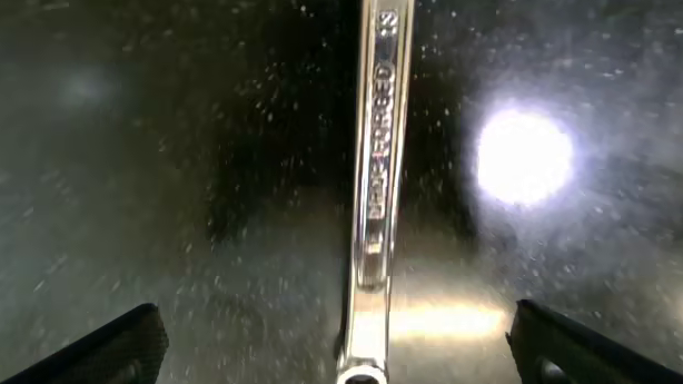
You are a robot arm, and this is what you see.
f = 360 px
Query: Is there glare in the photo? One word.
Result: Yes
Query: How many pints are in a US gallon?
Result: There are 8 US pints in a US gallon.
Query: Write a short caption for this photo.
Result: A shiny metal wrench lies on a dark, speckled surface between two black gripper fingers.
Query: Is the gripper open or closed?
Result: The gripper is open, with its fingers spread apart.
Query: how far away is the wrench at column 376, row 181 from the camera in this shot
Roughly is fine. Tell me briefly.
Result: 10 centimeters or so.
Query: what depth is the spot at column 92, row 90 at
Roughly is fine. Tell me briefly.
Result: The spot at column 92, row 90 sits about 9 centimeters away.
